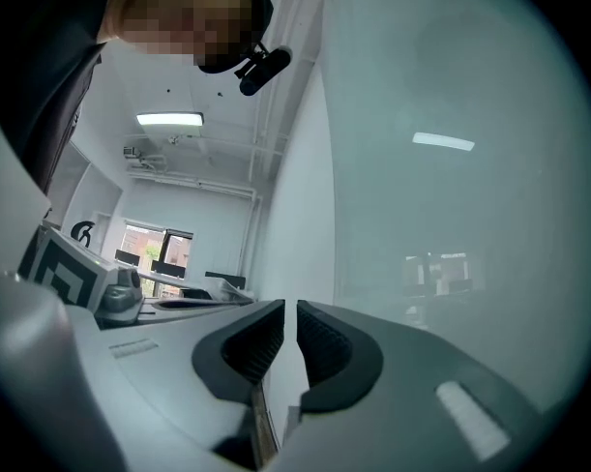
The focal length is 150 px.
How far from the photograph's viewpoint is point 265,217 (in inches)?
129.69

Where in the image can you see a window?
[149, 250]

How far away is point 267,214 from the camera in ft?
10.908

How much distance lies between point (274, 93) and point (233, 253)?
2.933 metres

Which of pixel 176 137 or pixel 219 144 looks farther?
pixel 219 144

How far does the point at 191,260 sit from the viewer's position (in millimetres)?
2644

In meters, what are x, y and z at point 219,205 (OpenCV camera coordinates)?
(-1.757, -0.693, 3.084)

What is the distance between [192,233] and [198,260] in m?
0.630

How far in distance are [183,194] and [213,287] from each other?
305.0 centimetres

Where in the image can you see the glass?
(449, 225)

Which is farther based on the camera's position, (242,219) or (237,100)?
(242,219)

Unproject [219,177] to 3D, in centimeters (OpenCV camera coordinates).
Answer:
(-184.0, -140.3, 312.1)

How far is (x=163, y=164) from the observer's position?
2.555m

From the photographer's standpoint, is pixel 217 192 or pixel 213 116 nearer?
pixel 213 116

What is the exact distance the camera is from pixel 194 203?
2.936 m

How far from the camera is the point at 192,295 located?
1.118 metres

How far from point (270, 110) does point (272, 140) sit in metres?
0.608

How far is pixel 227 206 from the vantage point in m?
3.139

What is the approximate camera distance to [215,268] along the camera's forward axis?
2.742 metres
